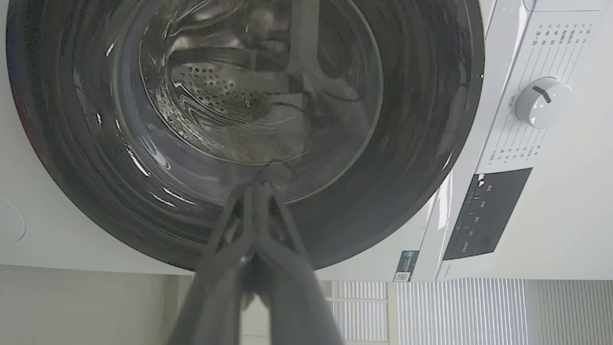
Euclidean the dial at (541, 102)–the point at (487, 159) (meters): 0.09
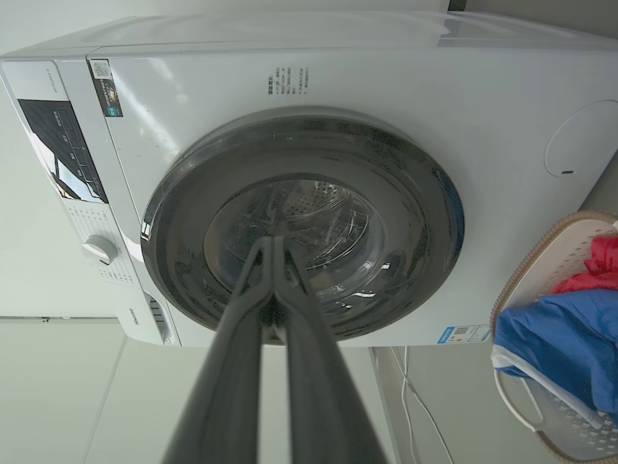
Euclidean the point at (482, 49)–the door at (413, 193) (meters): 0.17
